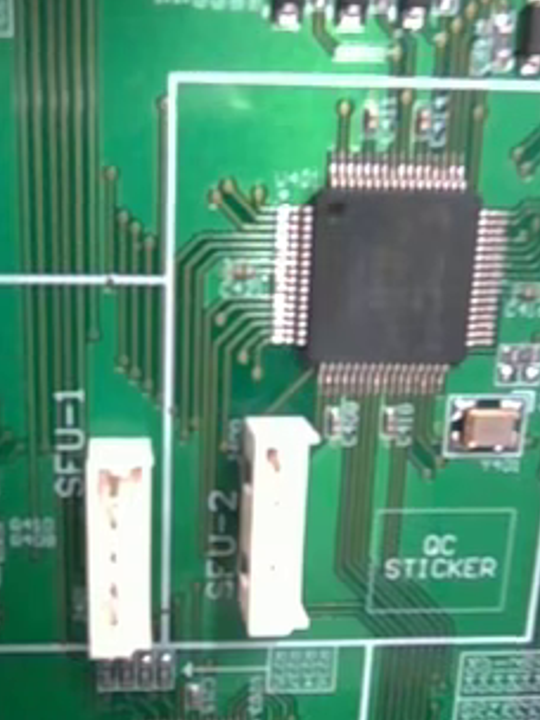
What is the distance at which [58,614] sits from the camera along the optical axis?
5.8 cm

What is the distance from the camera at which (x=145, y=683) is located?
0.195ft

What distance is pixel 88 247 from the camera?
0.180 feet

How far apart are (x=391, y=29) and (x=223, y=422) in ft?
0.08

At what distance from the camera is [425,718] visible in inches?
2.50

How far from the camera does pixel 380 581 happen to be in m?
0.06

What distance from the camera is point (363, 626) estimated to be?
6.1cm

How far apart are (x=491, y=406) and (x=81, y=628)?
0.03 m

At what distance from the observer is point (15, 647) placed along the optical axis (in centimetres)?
5.8

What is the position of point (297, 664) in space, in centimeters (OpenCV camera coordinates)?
(0.2, 2.0, 6.1)

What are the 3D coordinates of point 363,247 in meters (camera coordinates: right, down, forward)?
(0.005, -0.006, 0.057)

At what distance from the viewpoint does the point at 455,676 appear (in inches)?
2.49

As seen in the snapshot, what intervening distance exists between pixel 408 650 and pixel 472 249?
0.086 feet

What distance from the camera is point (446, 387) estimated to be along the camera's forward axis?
0.06 metres

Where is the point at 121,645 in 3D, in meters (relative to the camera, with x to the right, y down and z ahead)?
(-0.009, 0.017, 0.055)

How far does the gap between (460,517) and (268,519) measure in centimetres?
1.4

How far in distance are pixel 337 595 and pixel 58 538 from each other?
0.061 ft
